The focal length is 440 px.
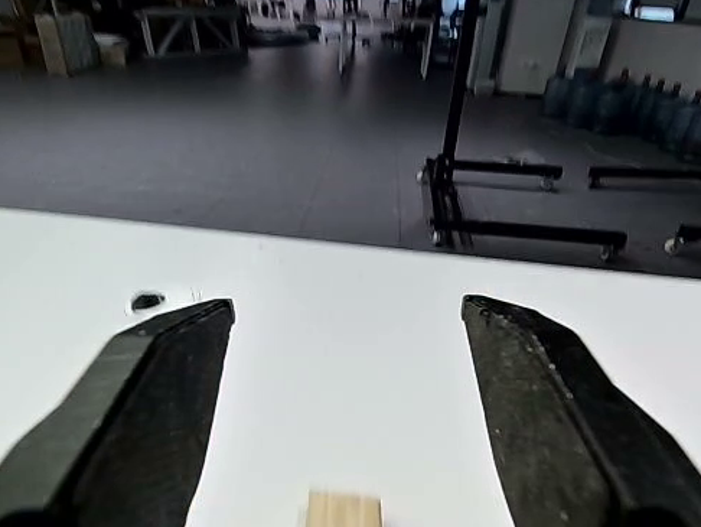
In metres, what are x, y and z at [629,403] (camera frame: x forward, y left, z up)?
(0.062, -0.038, -0.019)

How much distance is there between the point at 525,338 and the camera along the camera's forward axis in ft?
0.242

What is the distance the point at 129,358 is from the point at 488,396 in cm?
6.8

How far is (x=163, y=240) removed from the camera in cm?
46.5

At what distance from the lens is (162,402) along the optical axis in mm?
66

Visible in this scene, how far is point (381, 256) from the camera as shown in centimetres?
46.6

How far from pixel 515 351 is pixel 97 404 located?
0.065 meters

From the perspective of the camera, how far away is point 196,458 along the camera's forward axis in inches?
3.14

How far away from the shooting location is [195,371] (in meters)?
0.080

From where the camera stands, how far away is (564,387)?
6.3 centimetres

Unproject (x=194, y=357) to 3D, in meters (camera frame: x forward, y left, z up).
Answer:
(0.080, 0.029, -0.018)

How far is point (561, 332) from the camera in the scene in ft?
0.242

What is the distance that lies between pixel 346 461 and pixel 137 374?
0.219m

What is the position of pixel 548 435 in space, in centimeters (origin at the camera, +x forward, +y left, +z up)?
(6.4, -2.9, -2.5)

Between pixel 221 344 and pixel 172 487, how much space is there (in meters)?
0.032

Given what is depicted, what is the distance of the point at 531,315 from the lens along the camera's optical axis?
0.082 metres
